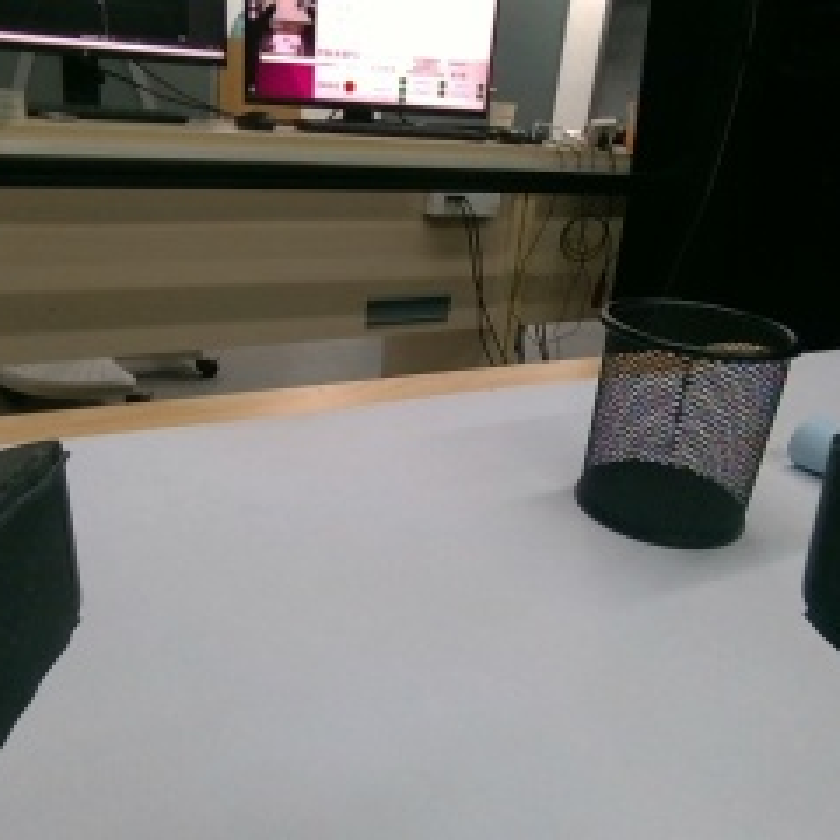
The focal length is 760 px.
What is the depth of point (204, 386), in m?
2.198
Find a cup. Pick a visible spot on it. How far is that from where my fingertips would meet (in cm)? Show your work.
Where the fingertips would meet: pixel (426, 469), depth ≈ 11.4 cm
Cup: pixel (698, 358), depth ≈ 32.0 cm
Ahead = object depth - fingertip depth = 32.0 - 11.4 = 20.6 cm
Right of the fingertips ≈ 13.2 cm
Down from the fingertips ≈ -3.3 cm
Straight-line distance = √(ahead² + right² + down²) = √(20.6² + 13.2² + (-3.3)²) = 24.7 cm
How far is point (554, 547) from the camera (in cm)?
35.0
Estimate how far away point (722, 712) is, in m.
0.257
